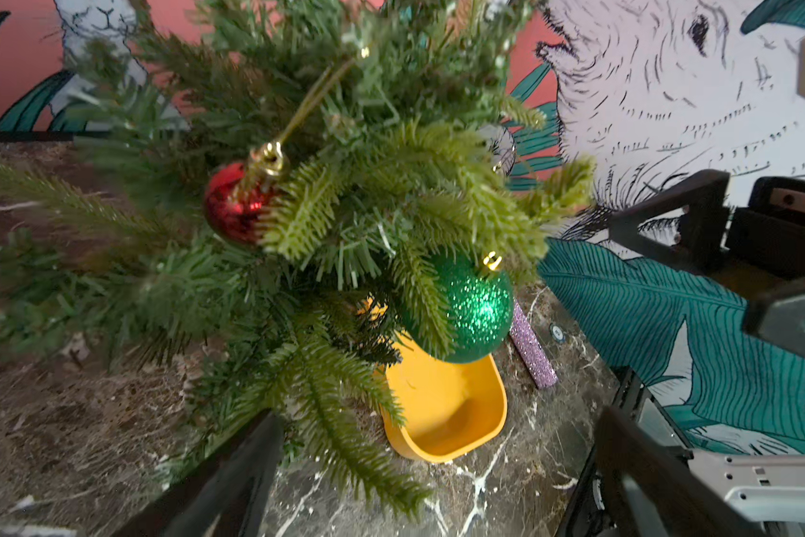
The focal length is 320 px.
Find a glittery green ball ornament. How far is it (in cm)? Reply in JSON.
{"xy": [480, 297], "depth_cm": 14.4}
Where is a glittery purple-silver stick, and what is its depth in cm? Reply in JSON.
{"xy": [525, 341], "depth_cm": 56.1}
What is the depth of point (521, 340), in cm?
56.4
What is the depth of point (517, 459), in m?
0.46
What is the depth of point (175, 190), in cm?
15.0
